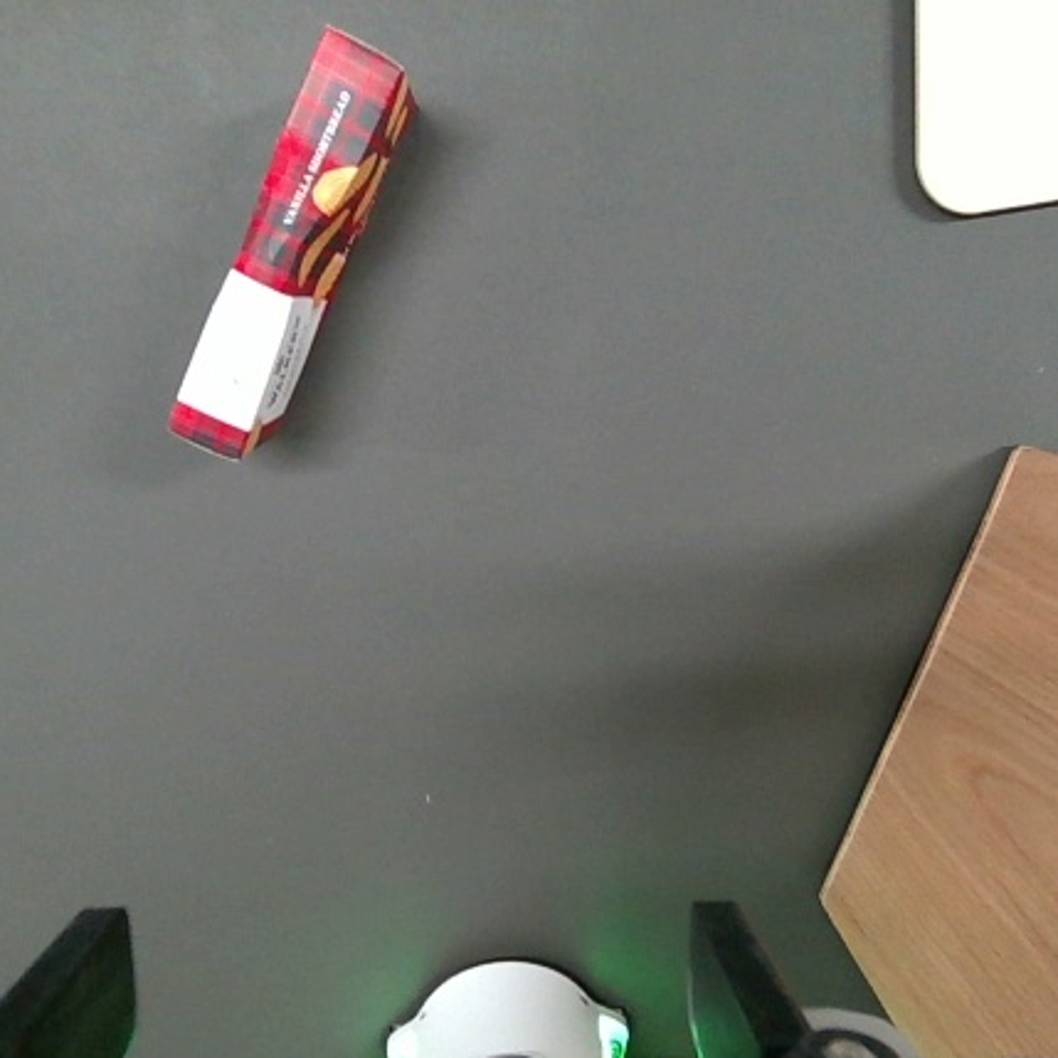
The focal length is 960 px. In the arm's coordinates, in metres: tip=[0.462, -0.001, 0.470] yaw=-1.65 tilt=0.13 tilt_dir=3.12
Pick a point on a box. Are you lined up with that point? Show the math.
Box: pixel (356, 104)
Where the gripper would land: (446, 471)
Offset right in the image ≈ -0.039 m
Offset up in the image ≈ 0.193 m
Image right, in the arm's axes = (cos(yaw), sin(yaw)) = (cos(-1.65), sin(-1.65)) = (-0.079, -0.997)
Image up, in the arm's axes = (-sin(yaw), cos(yaw)) = (0.997, -0.079)
Move = offset right × image right + offset up × image up = -0.039 × (-0.079, -0.997) + 0.193 × (0.997, -0.079) = (0.196, 0.024) m
Target = tip + move = (0.462, -0.001) + (0.196, 0.024) = (0.658, 0.023) m
Length of the move = √(0.196² + 0.024²) = 0.197 m
Lined up (within 0.02 m)? 0.197 ≥ 0.02, so no
